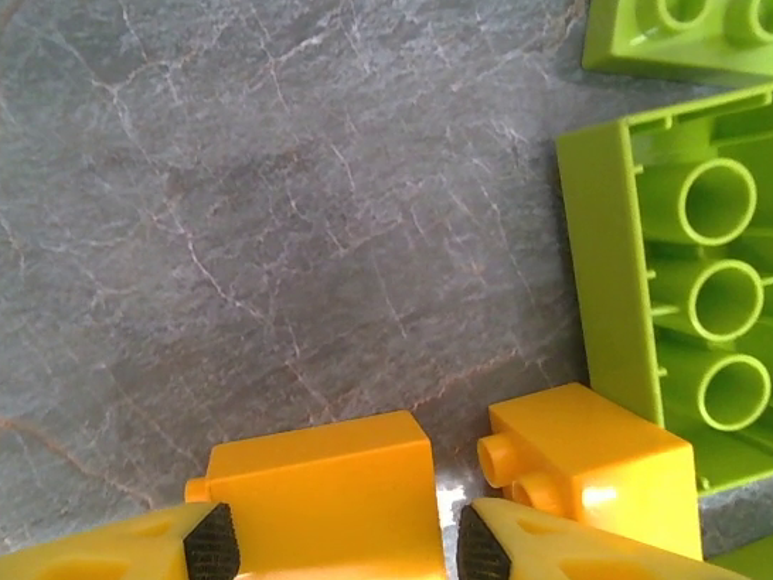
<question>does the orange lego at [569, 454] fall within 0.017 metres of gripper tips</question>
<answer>no</answer>
